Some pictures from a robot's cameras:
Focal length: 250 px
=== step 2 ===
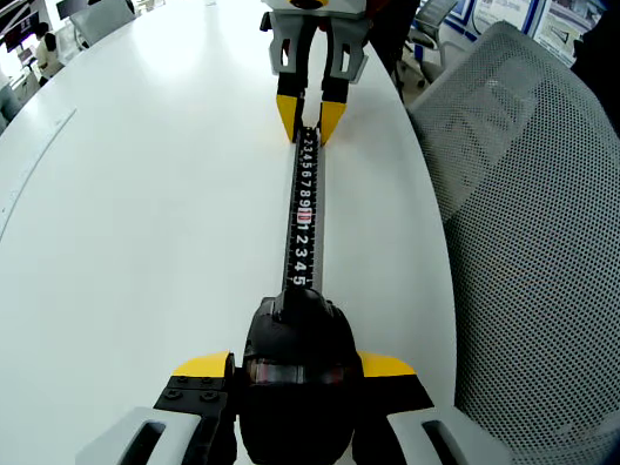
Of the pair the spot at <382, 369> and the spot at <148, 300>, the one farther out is the spot at <148, 300>.
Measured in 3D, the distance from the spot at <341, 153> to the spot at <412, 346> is eighteen centimetres.
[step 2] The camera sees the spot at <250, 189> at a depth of twenty-one centimetres.
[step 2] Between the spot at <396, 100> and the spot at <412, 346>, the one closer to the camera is the spot at <412, 346>.
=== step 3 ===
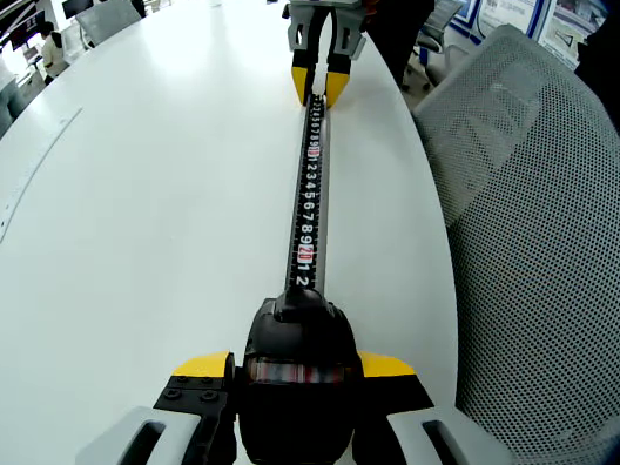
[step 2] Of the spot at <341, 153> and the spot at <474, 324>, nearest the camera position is the spot at <474, 324>.
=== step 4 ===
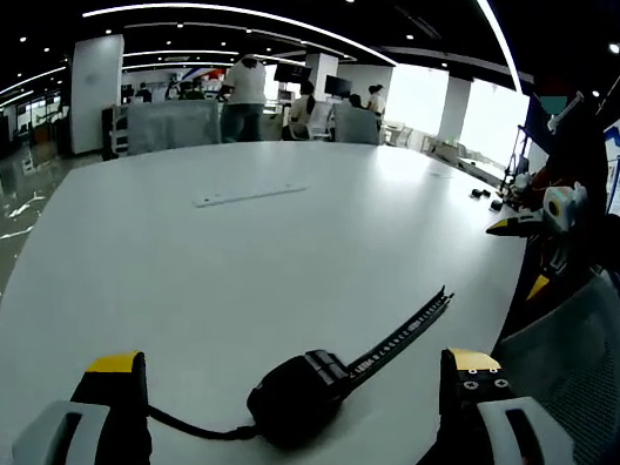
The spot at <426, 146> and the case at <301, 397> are five hundred sixty-one centimetres apart.
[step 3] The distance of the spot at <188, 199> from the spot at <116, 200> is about nine centimetres.
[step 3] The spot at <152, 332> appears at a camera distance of fifteen centimetres.
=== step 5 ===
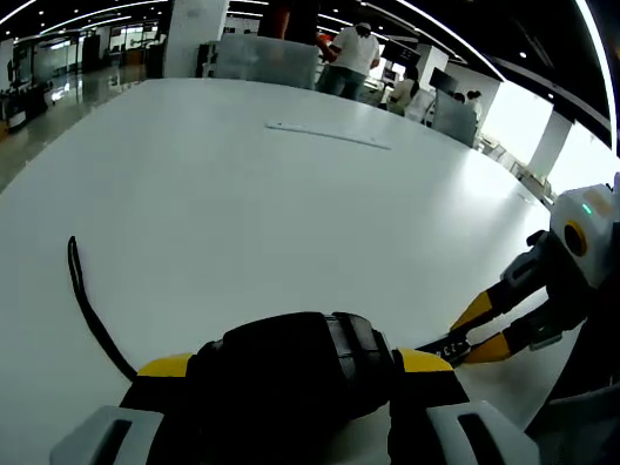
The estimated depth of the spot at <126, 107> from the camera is thirty-nine centimetres.
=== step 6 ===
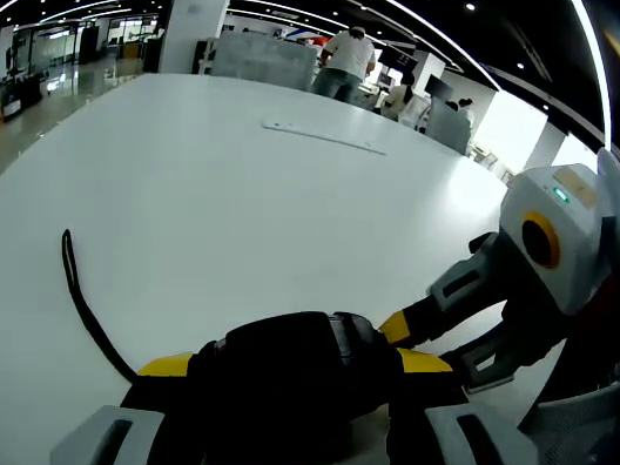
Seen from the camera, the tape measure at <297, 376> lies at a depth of seven centimetres.
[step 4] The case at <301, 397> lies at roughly fifteen centimetres from the camera.
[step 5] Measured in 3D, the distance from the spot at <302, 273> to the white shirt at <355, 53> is two hundred fifty-six centimetres.
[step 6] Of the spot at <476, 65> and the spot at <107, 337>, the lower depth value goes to the spot at <107, 337>.
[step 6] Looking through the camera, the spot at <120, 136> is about twenty-seven centimetres away.
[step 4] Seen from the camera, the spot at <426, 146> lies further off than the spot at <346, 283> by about four hundred thirty-eight centimetres.
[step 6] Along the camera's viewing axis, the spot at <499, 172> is three hundred ninety-seven centimetres out.
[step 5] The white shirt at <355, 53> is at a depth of one hundred ninety-six centimetres.
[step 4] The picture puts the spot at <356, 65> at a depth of five hundred ninety-nine centimetres.
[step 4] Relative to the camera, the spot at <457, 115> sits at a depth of four hundred sixty centimetres.
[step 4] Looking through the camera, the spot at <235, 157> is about eighty centimetres away.
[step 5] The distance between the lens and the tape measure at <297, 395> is seven centimetres.
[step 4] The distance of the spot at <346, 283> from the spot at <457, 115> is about six hundred ten centimetres.
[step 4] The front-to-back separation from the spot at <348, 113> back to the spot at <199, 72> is three hundred thirty centimetres.
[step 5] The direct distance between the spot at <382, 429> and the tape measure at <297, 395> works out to ten centimetres.
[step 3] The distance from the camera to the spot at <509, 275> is sixteen centimetres.
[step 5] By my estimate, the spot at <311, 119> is fifty-two centimetres from the camera.
